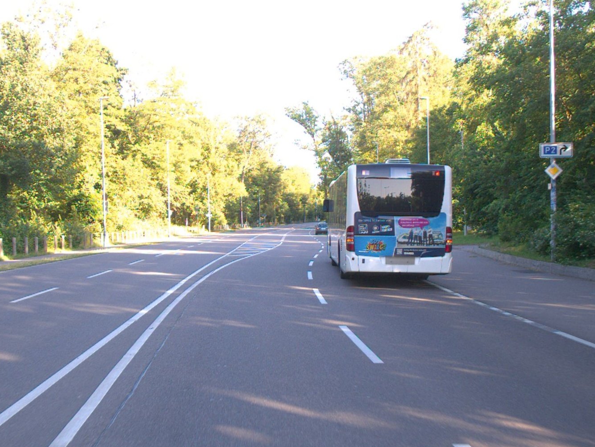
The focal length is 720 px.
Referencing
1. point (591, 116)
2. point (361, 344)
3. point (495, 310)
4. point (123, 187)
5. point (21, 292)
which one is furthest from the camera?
point (123, 187)

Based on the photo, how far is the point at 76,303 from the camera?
13604 millimetres

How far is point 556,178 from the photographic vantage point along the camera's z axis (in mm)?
24248

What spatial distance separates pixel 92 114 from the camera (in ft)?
206

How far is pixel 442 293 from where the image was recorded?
16.7 metres

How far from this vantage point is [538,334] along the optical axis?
1059 cm

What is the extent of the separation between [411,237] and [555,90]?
16.2m

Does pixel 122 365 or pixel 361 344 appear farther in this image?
pixel 361 344

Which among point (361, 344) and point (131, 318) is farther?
point (131, 318)

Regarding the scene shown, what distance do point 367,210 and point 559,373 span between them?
8919mm

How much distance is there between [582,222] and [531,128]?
310 inches

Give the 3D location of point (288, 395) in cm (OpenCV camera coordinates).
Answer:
(-9, 150, 664)

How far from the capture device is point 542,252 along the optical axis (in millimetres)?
26270

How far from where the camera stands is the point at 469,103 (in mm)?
73063

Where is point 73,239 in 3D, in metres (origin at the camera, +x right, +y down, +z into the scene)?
(-14.02, 0.94, 44.44)

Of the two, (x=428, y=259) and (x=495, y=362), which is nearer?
(x=495, y=362)

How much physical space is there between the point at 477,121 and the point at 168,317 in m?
64.8

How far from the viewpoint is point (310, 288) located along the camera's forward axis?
17.4 meters

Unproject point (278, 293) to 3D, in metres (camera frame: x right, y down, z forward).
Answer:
(-0.44, 1.49, 16.15)

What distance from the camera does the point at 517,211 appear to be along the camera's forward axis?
30.3 metres

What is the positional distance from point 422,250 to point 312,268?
27.3 ft

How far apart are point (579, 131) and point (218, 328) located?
21073mm

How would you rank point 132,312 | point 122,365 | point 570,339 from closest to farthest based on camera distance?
point 122,365 < point 570,339 < point 132,312
